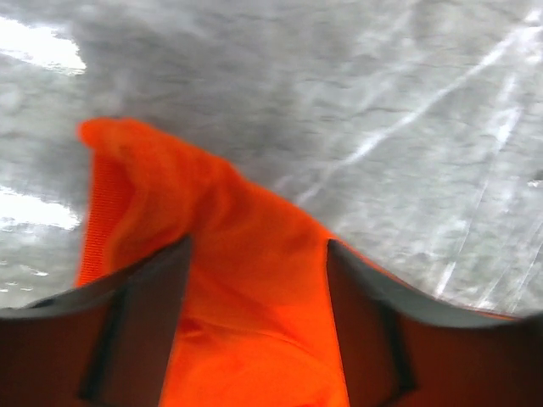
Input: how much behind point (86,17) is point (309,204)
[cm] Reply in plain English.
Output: Looks like 6.1 centimetres.
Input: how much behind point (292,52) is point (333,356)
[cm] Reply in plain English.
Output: Looks like 7.1 centimetres.
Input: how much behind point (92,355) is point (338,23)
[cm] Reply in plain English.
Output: Looks like 7.1 centimetres.
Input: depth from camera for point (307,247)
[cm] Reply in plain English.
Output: Estimated at 17.1 centimetres.
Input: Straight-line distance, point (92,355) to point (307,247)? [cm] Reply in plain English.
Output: It comes to 11.6 centimetres.
